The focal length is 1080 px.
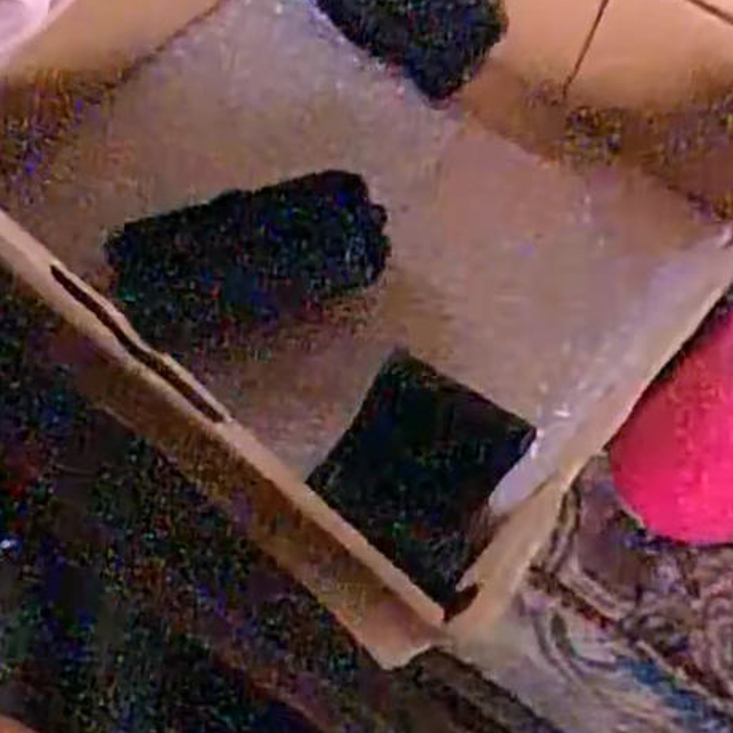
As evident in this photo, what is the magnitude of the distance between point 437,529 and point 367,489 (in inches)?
1.09

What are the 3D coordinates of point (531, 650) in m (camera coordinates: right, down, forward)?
(0.061, 0.109, 0.444)

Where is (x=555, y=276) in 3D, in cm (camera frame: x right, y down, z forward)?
(8.0, -4.1, 48.5)

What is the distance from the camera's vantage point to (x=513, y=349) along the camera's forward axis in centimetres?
47.7

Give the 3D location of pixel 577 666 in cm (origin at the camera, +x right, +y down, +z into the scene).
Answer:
(7.8, 11.3, 44.1)

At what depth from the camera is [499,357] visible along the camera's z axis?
0.476m

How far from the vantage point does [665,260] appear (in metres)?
0.472

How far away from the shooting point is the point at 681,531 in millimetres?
460

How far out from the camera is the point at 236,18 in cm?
50.7

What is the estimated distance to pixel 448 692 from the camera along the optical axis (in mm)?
451

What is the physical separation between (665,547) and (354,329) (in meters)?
0.148

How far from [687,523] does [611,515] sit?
29 millimetres

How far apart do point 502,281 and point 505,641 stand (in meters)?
0.151

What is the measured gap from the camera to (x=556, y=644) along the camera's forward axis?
1.440ft

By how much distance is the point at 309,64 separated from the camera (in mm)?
510

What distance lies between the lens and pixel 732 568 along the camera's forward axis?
456 mm

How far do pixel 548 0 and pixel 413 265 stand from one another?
139 mm

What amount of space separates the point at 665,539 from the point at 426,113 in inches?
8.36
